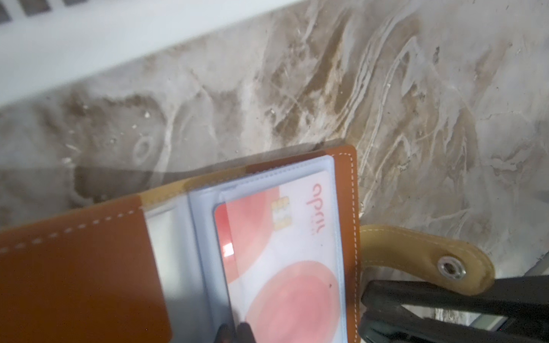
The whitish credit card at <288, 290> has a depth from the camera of 104mm.
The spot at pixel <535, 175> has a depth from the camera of 293mm.
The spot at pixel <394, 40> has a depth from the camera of 151mm.
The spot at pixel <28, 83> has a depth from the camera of 60mm.
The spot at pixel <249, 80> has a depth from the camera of 101mm.
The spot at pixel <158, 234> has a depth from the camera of 77mm.
